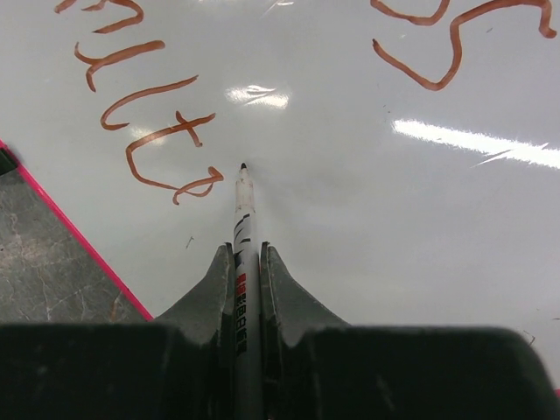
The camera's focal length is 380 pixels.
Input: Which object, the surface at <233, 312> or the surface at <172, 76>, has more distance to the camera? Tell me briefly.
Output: Probably the surface at <172, 76>.
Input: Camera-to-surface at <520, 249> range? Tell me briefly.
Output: It's roughly 7.4 inches from the lens.
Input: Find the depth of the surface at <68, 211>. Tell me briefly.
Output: It's about 8.8 inches away.
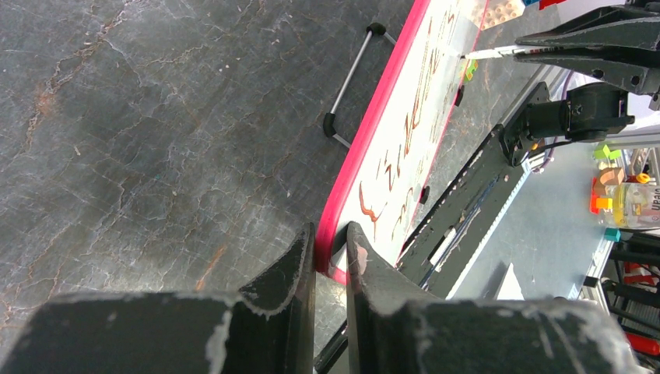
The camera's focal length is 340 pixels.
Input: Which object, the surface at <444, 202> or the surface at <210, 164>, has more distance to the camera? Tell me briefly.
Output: Probably the surface at <444, 202>.
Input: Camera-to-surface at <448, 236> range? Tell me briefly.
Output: It's roughly 19.5 inches from the lens.
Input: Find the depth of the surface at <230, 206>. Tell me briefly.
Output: It's about 12.1 inches away.
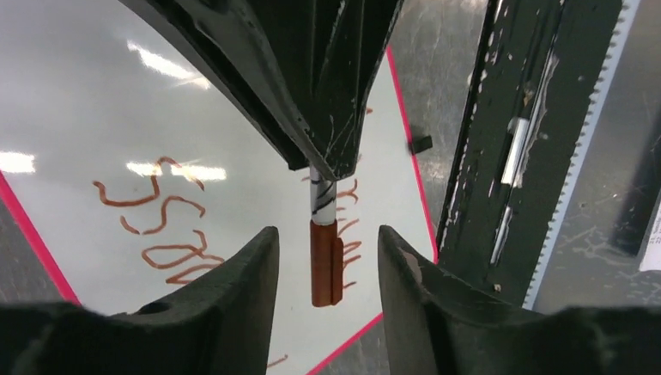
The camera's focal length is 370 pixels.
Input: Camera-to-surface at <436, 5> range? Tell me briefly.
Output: It's roughly 13.7 inches from the lens.
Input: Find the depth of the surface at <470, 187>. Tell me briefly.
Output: It's about 16.0 inches away.
